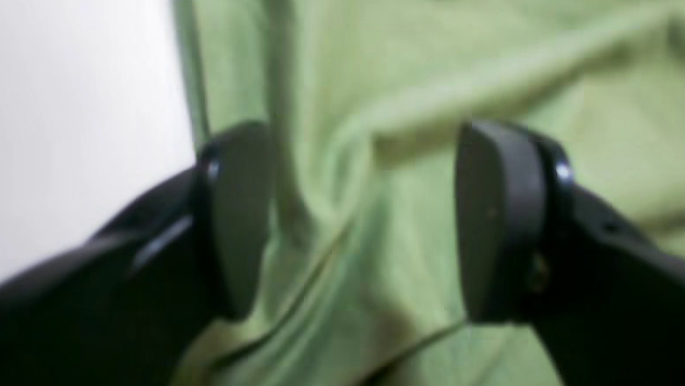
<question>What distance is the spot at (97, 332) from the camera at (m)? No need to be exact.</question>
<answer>Maybe 0.07m.</answer>
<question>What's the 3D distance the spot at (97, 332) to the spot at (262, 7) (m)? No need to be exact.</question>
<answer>About 0.15m, straight-line.</answer>
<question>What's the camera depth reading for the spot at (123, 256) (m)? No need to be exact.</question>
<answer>The camera is 0.07m from the spot at (123, 256).</answer>
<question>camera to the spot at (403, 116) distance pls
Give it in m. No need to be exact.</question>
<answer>The depth is 0.19m.</answer>
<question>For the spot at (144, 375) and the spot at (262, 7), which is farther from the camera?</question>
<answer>The spot at (262, 7) is more distant.</answer>
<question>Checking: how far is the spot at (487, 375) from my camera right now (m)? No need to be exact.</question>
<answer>Its depth is about 0.17m.</answer>
